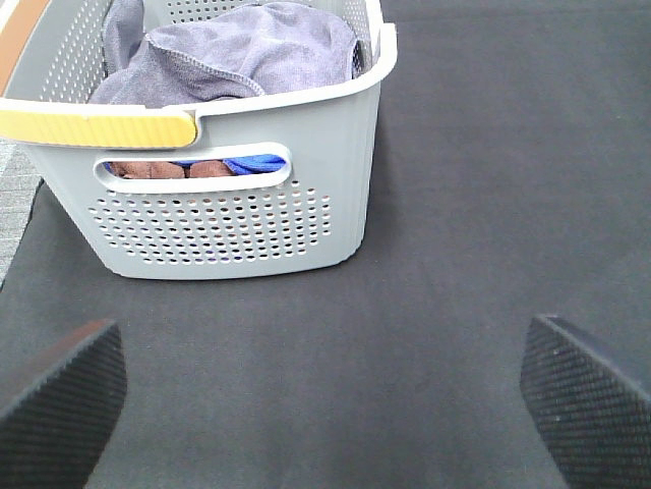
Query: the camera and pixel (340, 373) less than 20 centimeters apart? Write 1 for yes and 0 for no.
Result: 0
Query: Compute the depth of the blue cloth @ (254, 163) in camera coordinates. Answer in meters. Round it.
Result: About 0.42 meters
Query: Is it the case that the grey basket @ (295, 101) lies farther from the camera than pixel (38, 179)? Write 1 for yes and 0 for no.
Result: 0
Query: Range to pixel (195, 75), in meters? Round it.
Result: About 0.44 meters
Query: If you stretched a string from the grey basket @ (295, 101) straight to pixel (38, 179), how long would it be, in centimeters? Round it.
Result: About 36 centimeters
